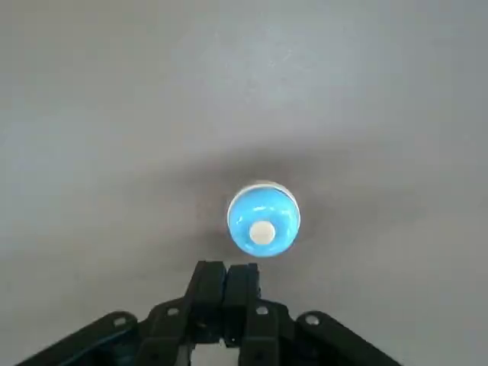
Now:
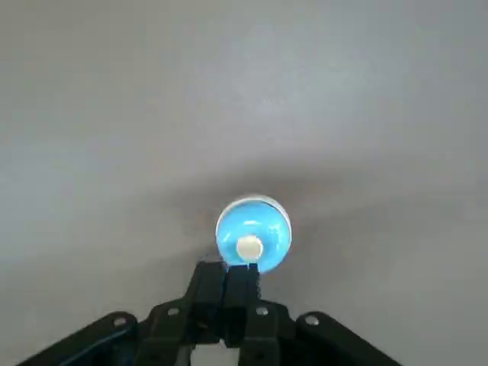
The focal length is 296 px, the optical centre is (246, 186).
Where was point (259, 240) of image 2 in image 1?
[272, 226]
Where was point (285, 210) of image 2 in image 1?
[294, 196]
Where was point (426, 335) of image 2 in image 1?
[420, 317]
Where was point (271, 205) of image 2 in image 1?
[282, 191]
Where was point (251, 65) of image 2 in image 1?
[267, 50]
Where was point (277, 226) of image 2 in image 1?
[289, 212]
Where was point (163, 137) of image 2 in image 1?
[175, 120]
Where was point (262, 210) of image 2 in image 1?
[274, 196]
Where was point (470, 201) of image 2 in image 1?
[471, 193]
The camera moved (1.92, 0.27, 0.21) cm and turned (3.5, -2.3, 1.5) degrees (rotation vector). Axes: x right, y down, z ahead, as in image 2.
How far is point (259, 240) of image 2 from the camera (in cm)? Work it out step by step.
Match in image 1: (272, 226)
Lens distortion: small
With the camera's turn undone = (272, 226) rotated by (-3.5, 2.3, -1.5) degrees = (286, 244)
Disparity in x = 286 - 259 = 27 px
Pixels from centre = 286 - 246 = 40 px
Depth = (focal length * move right - pixels from centre * move ahead) / disparity = (296 * 1.92 - 40 * 0.21) / 27 = (568.32 - 8.4) / 27 = 559.92 / 27 = 20.7 cm
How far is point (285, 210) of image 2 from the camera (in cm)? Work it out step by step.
Match in image 1: (294, 196)
Lens distortion: small
With the camera's turn undone = (294, 196) rotated by (-3.5, 2.3, -1.5) degrees = (307, 213)
Disparity in x = 307 - 285 = 22 px
Pixels from centre = 307 - 246 = 61 px
Depth = (focal length * move right - pixels from centre * move ahead) / disparity = (296 * 1.92 - 61 * 0.21) / 22 = (568.32 - 12.81) / 22 = 555.51 / 22 = 25.3 cm
